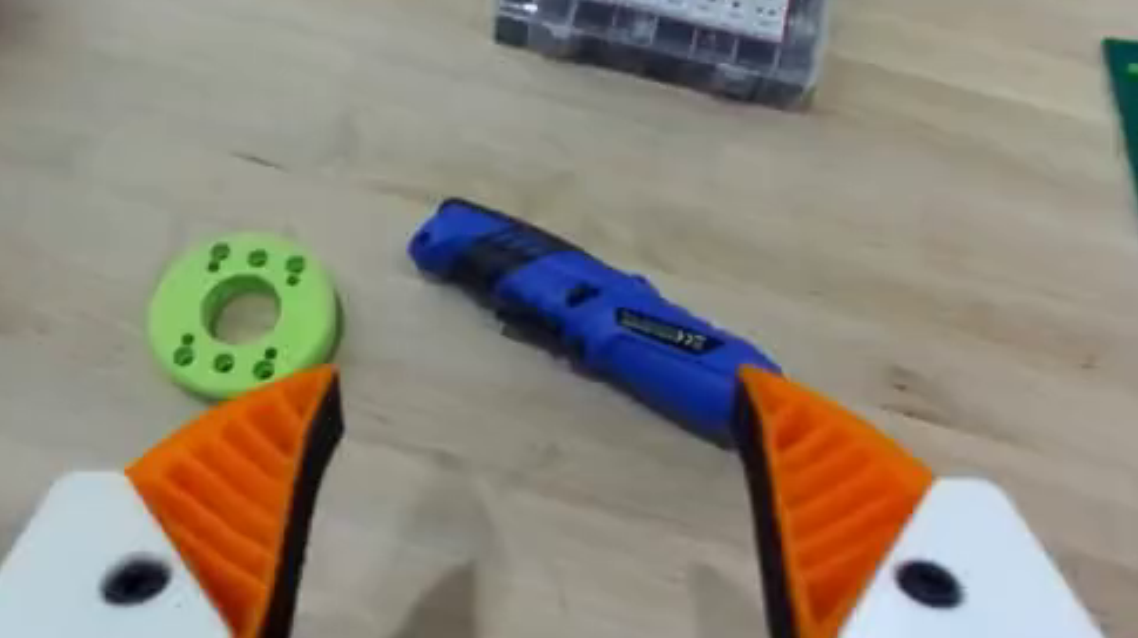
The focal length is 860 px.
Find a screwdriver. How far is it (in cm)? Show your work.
Pixel: (594, 320)
Edge pixels: (565, 356), (615, 268)
Size in the image = √((615 − 565)² + (356 − 268)²) = 101 px
True size ≈ 5.0 cm
Depth = focal length × true size / size in the image = 860 × 5.0 / 101 = 42.6 cm
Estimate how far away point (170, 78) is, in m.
0.487
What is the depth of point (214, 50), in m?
0.491
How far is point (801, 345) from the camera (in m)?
0.468
